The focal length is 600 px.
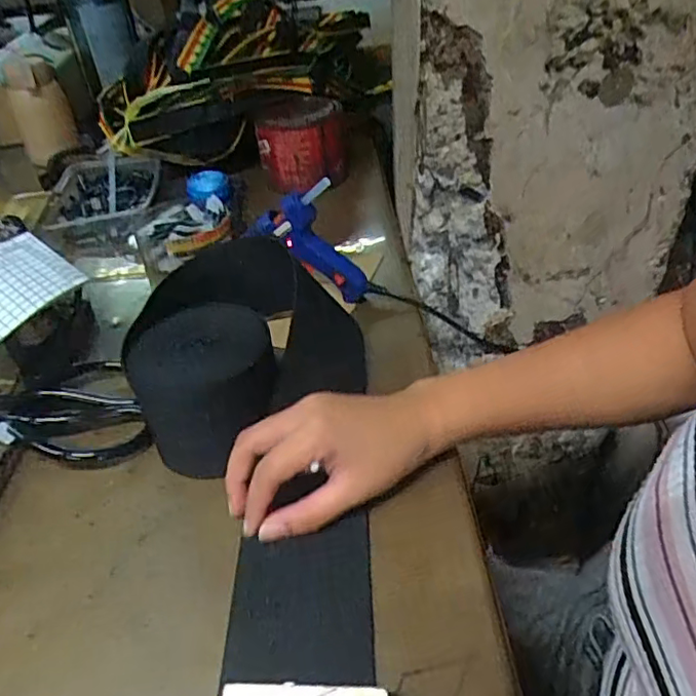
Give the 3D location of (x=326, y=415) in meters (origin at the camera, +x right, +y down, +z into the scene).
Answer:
(-0.012, 0.040, 0.356)

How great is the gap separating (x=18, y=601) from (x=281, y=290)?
26.3 centimetres

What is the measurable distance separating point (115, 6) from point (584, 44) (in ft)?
3.827

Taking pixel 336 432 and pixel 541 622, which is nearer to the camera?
pixel 336 432

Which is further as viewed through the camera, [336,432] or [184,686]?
[336,432]

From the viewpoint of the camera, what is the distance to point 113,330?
54.9cm

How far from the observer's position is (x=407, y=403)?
376 mm

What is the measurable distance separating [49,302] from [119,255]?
26.1 cm

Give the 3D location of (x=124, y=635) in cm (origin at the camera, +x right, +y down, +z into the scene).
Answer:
(-12.1, 15.5, 32.5)

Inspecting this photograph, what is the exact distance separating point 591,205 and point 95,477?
1.358 feet

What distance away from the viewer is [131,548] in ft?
1.206

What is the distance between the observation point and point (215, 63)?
2.516 feet

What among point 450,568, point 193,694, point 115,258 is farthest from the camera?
point 115,258

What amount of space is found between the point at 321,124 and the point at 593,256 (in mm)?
371

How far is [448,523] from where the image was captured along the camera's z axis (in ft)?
1.184

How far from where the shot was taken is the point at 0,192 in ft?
3.203

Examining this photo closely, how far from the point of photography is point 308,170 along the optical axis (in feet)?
2.498

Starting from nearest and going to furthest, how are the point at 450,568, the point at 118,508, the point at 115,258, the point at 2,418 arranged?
the point at 450,568, the point at 118,508, the point at 2,418, the point at 115,258

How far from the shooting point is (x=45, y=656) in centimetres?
31.9

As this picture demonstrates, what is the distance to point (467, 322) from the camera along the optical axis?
22.34 inches

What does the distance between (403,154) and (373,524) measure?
42.5cm

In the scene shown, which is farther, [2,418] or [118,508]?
[2,418]

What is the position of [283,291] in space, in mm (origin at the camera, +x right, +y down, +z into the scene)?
(-50, -44, 465)
